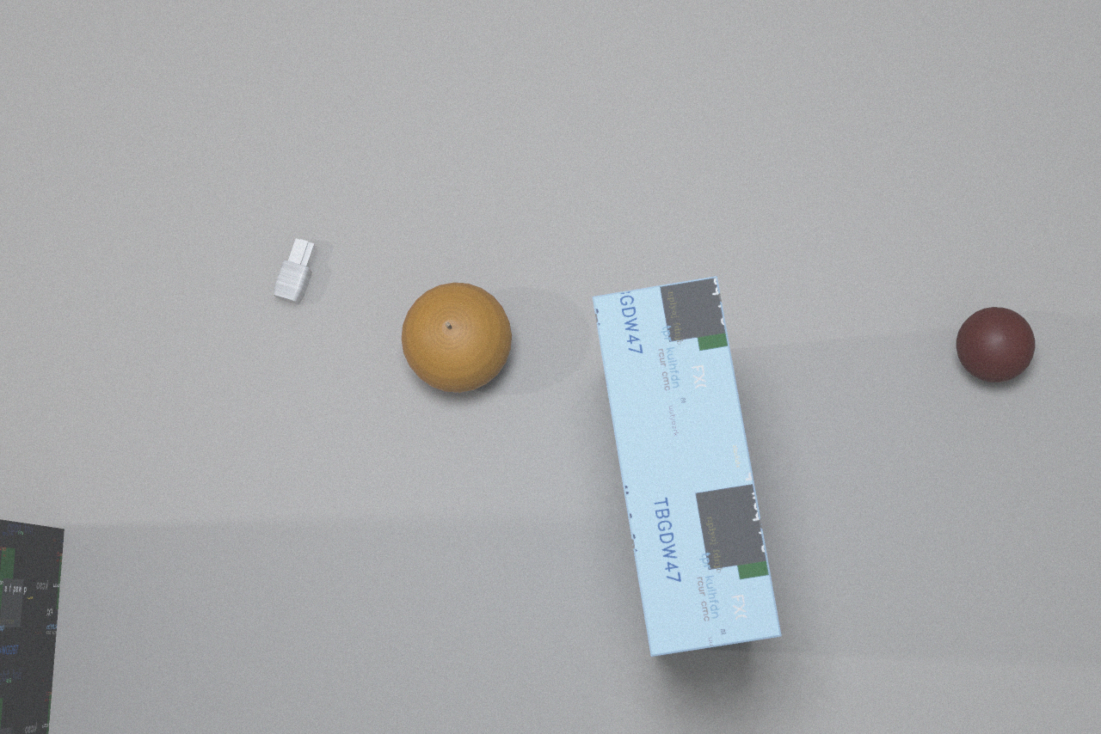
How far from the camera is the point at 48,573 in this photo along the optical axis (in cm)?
85.0

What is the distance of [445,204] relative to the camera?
2.921 feet

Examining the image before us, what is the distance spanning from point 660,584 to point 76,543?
395 millimetres

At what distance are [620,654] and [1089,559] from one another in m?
0.269

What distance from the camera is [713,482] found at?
2.152 feet

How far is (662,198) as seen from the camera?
0.882 meters

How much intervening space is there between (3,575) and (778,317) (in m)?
0.455

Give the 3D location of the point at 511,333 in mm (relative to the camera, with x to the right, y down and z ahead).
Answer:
(-22, -19, 845)

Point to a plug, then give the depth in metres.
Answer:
(295,272), 0.875 metres

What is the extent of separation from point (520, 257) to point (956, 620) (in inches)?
12.85

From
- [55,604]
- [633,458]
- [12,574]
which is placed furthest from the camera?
[55,604]

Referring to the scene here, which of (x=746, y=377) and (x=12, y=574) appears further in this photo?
(x=746, y=377)

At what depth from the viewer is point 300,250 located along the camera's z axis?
2.882 feet

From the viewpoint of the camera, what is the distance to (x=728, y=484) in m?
0.655

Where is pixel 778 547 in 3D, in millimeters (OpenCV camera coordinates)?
(130, 103, 844)

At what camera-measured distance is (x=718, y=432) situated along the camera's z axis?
659mm

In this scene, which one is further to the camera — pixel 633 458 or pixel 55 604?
pixel 55 604

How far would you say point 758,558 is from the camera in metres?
0.649
